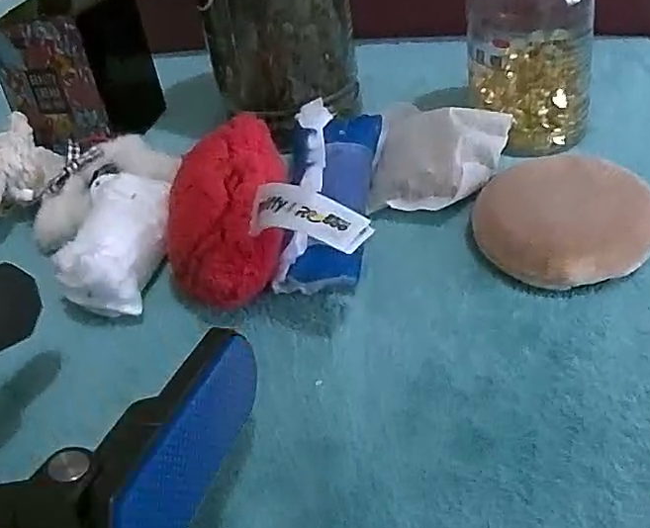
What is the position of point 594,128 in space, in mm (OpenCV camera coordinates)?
(97, -49, 202)

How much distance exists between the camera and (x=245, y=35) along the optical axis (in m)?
0.201

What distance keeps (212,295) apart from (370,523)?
72 mm

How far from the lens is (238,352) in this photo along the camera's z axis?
0.398 feet

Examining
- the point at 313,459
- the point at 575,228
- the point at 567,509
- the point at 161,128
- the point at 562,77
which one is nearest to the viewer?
the point at 567,509

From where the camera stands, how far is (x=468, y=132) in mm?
187

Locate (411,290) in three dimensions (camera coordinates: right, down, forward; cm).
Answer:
(2.3, 0.7, 16.3)

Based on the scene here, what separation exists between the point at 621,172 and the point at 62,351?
0.176m

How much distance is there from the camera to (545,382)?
0.430ft

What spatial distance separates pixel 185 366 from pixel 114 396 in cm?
5.8

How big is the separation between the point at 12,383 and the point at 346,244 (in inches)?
4.45

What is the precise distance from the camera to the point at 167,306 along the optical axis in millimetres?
177

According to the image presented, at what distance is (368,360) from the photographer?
0.485 ft

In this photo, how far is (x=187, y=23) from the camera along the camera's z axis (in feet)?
1.035

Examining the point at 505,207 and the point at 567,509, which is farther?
the point at 505,207

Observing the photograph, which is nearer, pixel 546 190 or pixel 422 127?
pixel 546 190

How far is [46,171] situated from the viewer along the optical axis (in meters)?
0.223
